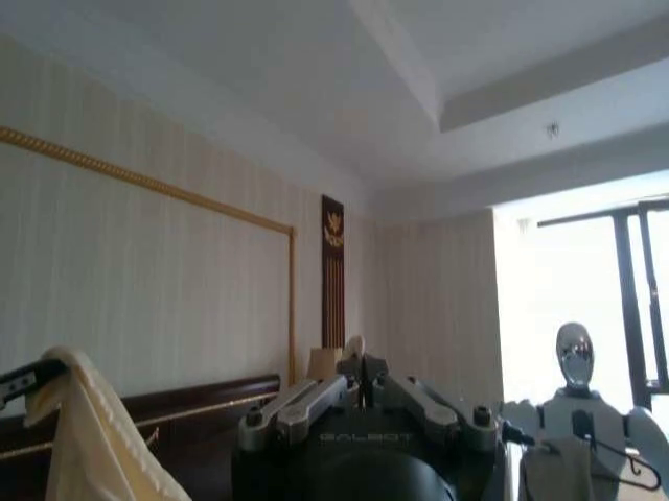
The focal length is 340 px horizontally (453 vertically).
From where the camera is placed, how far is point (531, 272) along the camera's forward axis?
396.2 cm

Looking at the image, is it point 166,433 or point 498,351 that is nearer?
point 166,433

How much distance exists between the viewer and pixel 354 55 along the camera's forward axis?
183.9cm

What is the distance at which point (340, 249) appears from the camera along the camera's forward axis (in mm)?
3102

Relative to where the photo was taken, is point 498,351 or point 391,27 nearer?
point 391,27

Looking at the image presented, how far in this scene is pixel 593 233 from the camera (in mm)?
3835

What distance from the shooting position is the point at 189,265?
1876mm

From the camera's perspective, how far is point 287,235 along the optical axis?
2567 millimetres

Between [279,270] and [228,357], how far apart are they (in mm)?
616

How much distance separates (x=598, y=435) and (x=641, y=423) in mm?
153

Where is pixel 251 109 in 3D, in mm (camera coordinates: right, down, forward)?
(-580, -731, 2253)

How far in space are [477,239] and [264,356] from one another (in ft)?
7.530

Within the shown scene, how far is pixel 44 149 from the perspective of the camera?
4.539ft

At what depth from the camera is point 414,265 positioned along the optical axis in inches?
145.96

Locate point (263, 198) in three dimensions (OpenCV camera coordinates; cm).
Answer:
(-52.7, -30.1, 239.4)

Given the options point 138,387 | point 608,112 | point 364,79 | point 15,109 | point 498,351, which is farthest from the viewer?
point 498,351

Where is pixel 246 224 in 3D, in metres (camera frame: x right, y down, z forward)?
(-0.610, -0.152, 2.237)

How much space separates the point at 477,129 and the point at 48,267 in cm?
260.9

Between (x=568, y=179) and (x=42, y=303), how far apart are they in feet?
11.614

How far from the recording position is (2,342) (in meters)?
1.234

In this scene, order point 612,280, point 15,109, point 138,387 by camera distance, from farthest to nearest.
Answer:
point 612,280 → point 138,387 → point 15,109

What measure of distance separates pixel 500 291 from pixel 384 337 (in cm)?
121.8

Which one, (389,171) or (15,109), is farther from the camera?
(389,171)
